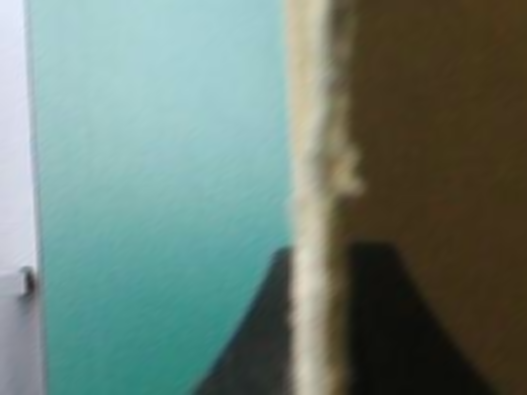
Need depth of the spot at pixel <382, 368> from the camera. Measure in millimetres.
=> 90 millimeters
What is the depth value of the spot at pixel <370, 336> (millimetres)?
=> 95 millimeters
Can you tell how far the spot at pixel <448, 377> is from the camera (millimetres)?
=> 88 millimeters
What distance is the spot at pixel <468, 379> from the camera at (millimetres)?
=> 87 millimeters
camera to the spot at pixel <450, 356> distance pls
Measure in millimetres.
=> 91 millimeters
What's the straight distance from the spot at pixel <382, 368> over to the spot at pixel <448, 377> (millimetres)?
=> 6 millimeters
